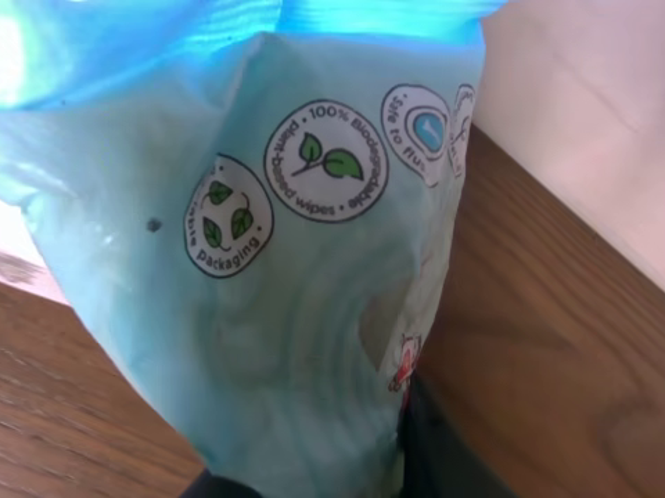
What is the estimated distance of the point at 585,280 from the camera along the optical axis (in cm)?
24.0

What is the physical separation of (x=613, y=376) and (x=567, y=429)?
0.045 metres

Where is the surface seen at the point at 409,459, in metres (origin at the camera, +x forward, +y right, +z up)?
(0.072, 0.012, -0.034)

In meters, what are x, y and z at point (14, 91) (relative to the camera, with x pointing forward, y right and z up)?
(0.075, -0.054, 0.027)

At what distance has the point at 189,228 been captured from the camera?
74mm

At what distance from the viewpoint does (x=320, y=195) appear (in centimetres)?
7.7

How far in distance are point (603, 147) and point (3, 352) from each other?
0.752 ft

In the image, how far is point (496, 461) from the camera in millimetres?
202

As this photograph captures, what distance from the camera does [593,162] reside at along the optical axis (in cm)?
20.0

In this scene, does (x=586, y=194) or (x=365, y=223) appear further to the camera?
(x=586, y=194)

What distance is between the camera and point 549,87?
0.177m

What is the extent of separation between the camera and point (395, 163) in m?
0.081

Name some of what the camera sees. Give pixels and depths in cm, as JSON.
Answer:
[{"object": "light-blue wipes pack", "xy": [290, 208], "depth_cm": 7.6}]

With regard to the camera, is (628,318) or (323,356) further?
(628,318)

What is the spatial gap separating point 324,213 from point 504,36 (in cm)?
13.3

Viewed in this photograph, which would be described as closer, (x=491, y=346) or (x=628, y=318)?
(x=491, y=346)

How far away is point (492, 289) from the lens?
0.210m

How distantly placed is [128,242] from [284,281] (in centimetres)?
2.6
